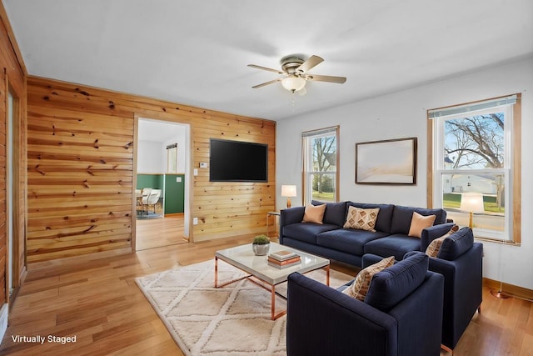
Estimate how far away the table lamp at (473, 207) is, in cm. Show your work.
Opposite edges: (470, 192), (472, 228)
True size ≈ 39.4 cm
Size in the image = √((472 - 470)² + (228 - 192)²) = 36 px
Focal length ≈ 260 px
Distance from the camera = focal length · true size / size in the image = 260 · 39.4 / 36 = 284.6 cm
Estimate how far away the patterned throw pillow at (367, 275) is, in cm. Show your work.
Opposite edges: (392, 256), (354, 298)
True size ≈ 30.5 cm
Size in the image = √((392 - 354)² + (298 - 256)²) = 57 px
Distance from the camera = focal length · true size / size in the image = 260 · 30.5 / 57 = 139.1 cm
